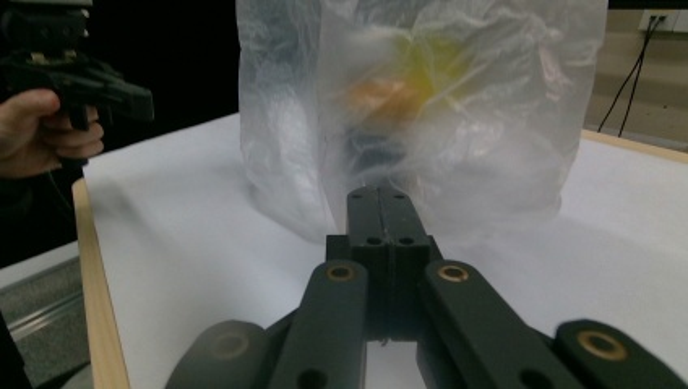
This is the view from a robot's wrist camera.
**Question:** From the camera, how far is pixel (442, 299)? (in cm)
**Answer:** About 6.2 cm.

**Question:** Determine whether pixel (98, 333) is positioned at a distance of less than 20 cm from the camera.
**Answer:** No.

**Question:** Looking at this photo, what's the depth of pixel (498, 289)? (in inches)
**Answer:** About 9.7 in.

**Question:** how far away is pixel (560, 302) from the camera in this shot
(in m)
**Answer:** About 0.232 m.

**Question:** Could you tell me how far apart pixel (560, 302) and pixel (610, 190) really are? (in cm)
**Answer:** About 16.0 cm.

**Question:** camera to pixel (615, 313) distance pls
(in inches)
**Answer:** About 8.7 in.

